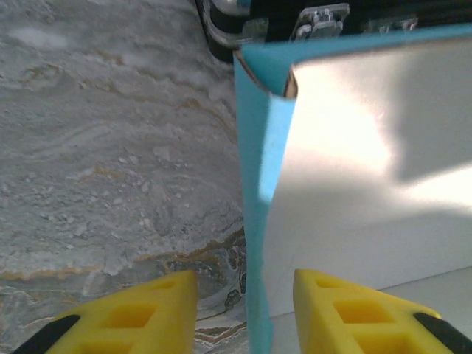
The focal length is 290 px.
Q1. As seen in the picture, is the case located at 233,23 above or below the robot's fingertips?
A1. above

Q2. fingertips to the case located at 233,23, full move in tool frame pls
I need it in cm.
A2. left 1 / up 8 / forward 8

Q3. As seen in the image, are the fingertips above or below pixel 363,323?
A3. above

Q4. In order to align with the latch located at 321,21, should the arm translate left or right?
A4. right

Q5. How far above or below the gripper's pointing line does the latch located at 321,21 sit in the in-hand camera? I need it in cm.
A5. up 8

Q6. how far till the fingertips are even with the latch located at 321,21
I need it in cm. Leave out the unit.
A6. 9

